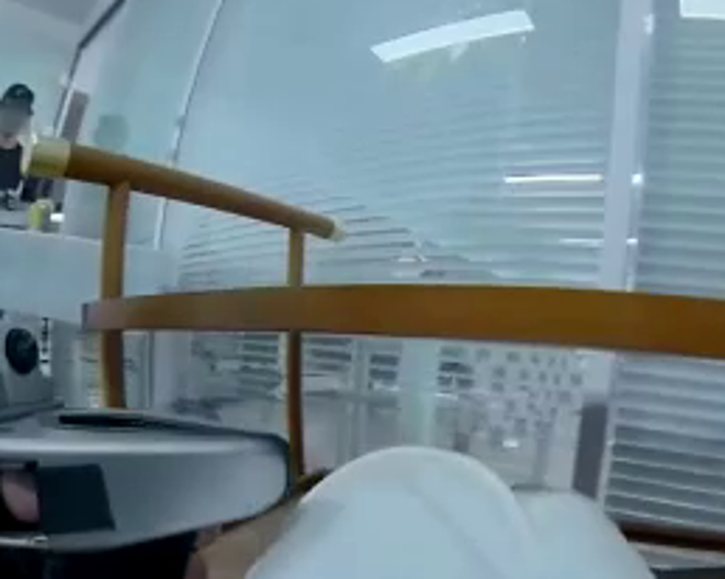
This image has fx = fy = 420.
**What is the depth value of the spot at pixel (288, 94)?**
About 36.9 inches from the camera.

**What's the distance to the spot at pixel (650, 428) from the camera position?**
15.4 inches, roughly.

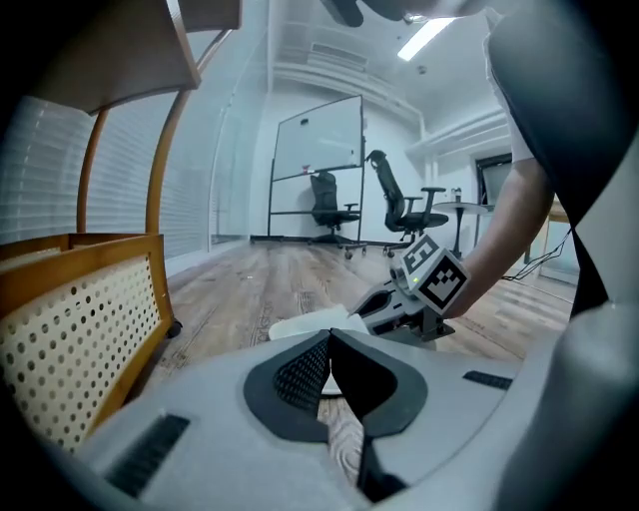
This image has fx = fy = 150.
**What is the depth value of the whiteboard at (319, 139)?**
About 56.4 inches from the camera.

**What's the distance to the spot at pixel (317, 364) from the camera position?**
3.3 inches, roughly.

